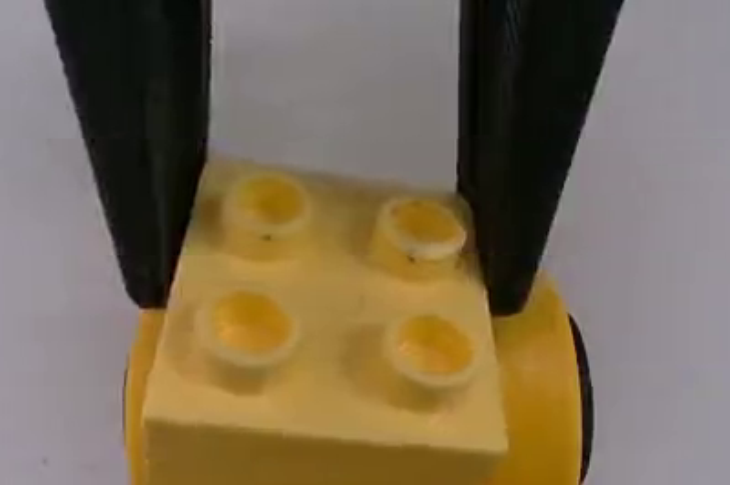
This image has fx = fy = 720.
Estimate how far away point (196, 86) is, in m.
0.081
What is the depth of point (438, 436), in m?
0.068
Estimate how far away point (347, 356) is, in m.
0.071
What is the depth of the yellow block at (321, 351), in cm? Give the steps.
Actual span ≈ 3.3 cm
Edges: (162, 336), (496, 369)
Apparent span = √((496 - 162)² + (369 - 336)²) = 336 px
Distance from the camera = focal length · actual span / apparent span = 720 · 3.3 / 336 = 7.1 cm
